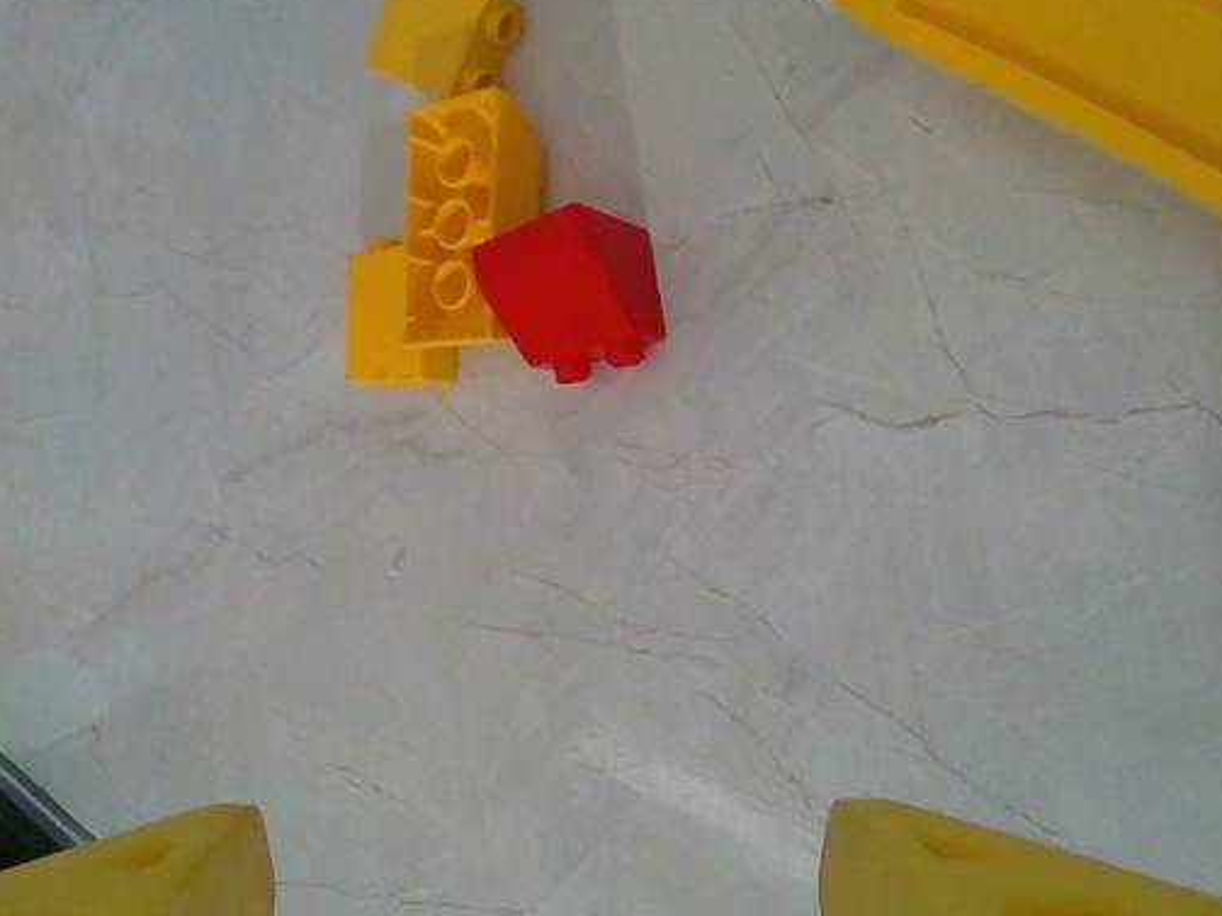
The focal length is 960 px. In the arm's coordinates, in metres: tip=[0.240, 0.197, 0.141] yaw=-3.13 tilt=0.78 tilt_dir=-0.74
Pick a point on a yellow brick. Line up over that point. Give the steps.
Yellow brick: pixel (450, 27)
Where the gripper would land: (916, 676)
Error right in the image ≈ -0.111 m
Error up in the image ≈ 0.168 m
Image right, in the arm's axes = (cos(yaw), sin(yaw)) = (cos(-3.13), sin(-3.13)) = (-1.000, -0.012)
Image up, in the arm's axes = (-sin(yaw), cos(yaw)) = (0.012, -1.000)
Move = error right · image right + error up · image up = -0.111 · (-1.000, -0.012) + 0.168 · (0.012, -1.000) = (0.113, -0.167) m
New position = tip + move = (0.240, 0.197) + (0.113, -0.167) = (0.353, 0.030) m
Distance to move = √(0.113² + (-0.167)²) = 0.202 m
Lined up before moving (within 0.02 m)? 0.202 ≥ 0.02, so no
